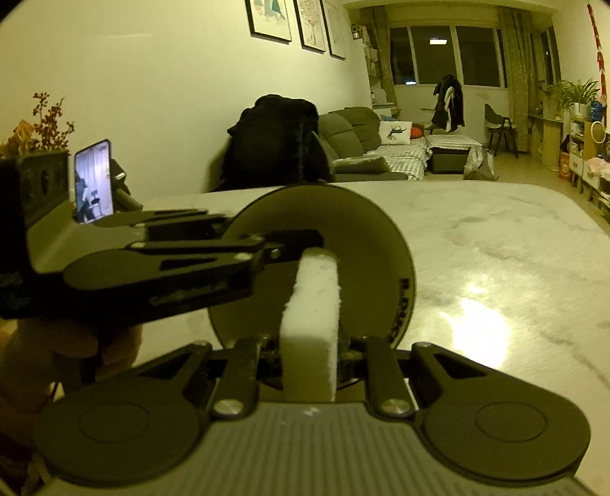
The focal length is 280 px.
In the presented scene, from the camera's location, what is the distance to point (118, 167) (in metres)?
0.552

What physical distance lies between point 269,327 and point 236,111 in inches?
55.59

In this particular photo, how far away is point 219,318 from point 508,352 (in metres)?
0.196

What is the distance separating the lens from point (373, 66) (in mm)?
3326

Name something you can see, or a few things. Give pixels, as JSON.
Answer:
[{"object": "white sponge", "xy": [313, 312]}]

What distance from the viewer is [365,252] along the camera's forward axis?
0.487ft

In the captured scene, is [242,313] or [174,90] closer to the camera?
[242,313]

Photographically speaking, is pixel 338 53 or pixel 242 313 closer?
pixel 242 313

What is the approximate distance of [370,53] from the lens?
3.197 m

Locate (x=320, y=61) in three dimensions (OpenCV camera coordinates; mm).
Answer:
(59, -1699, 2080)

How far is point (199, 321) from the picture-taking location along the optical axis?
0.799 feet

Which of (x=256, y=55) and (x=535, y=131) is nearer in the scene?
(x=256, y=55)

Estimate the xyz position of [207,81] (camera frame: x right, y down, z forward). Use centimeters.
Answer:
(-49.0, -80.1, 106.9)

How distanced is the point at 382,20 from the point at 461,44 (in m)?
1.236

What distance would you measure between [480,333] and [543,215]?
0.884ft

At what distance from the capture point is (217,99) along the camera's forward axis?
115.6 centimetres

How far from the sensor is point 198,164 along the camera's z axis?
111.5 cm

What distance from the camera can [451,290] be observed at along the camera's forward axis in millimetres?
220
